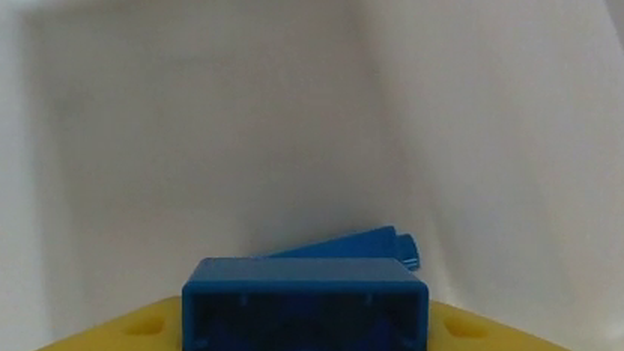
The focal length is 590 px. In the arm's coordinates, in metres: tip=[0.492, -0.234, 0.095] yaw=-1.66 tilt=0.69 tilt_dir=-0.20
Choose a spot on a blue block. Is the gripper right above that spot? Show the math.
Blue block: at (302, 348)
Spot straight below the gripper: (303, 332)
Error right in the image ≈ -0.002 m
Error up in the image ≈ 0.001 m
Image right, in the arm's axes = (cos(yaw), sin(yaw)) = (cos(-1.66), sin(-1.66)) = (-0.089, -0.996)
Image up, in the arm's axes = (-sin(yaw), cos(yaw)) = (0.996, -0.089)
Move = error right × image right + error up × image up = -0.002 × (-0.089, -0.996) + 0.001 × (0.996, -0.089) = (0.001, 0.002) m
Target = tip + move = (0.492, -0.234) + (0.001, 0.002) = (0.493, -0.232) m
Distance to move = √(0.001² + 0.002²) = 0.002 m
Lined up (within 0.02 m)? 0.002 < 0.02, so yes
